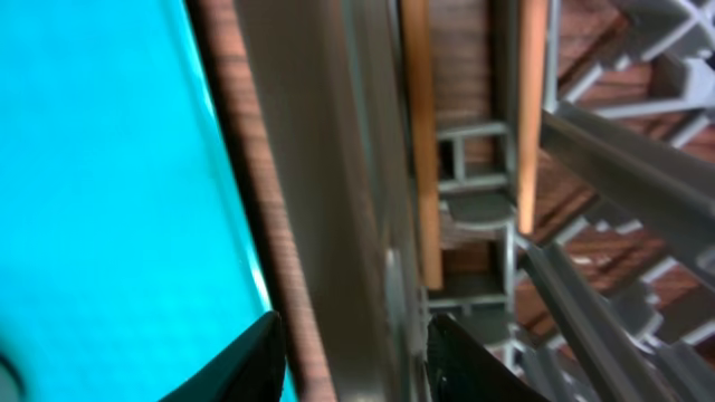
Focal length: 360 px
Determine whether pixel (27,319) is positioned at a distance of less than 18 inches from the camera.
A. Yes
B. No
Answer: A
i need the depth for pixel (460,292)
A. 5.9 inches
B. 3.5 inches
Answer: A
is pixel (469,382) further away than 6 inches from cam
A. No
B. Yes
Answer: A
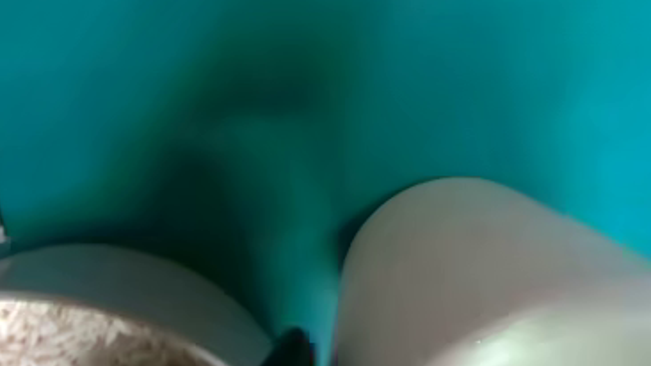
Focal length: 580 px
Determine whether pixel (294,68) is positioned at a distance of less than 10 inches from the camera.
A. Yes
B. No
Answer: A
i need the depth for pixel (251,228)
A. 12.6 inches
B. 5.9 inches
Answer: B
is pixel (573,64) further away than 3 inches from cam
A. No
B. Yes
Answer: B
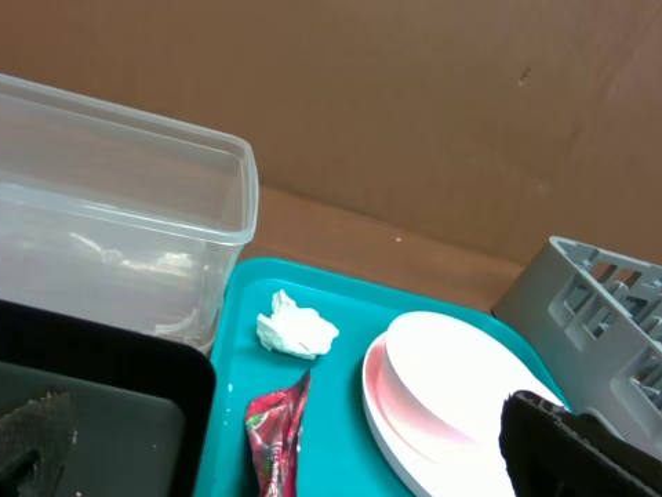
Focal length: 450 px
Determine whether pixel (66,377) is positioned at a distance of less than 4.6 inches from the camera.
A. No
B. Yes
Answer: A
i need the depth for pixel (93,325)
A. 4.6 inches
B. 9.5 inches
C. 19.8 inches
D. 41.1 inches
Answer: B
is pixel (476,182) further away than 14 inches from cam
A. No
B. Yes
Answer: B
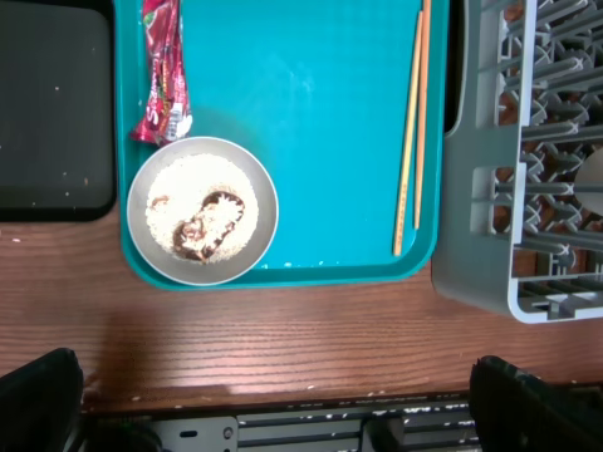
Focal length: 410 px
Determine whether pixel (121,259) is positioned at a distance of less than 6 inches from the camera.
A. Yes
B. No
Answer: B
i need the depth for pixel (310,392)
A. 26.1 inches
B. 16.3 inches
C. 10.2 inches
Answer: B
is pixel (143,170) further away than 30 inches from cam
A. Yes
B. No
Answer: B
